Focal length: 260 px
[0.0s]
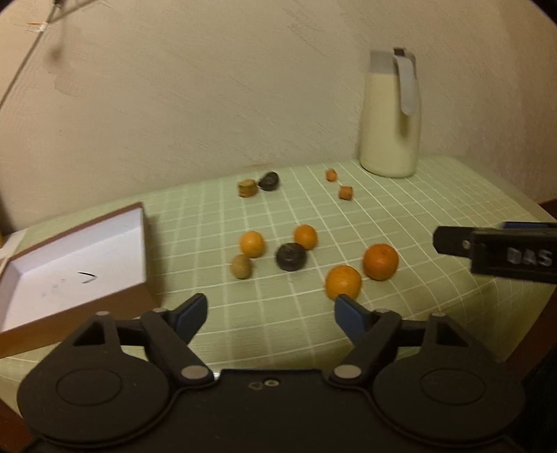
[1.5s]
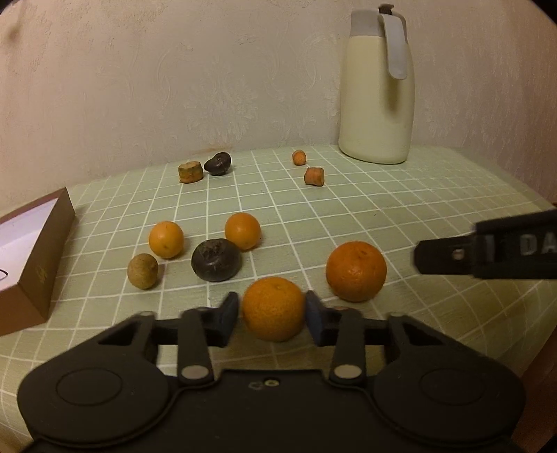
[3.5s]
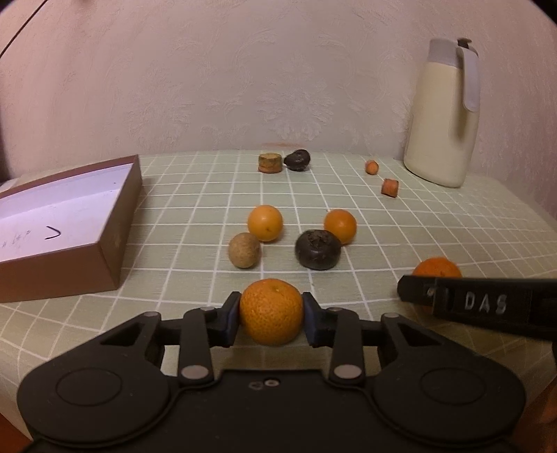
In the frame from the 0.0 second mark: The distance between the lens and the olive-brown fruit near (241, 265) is 294 millimeters.
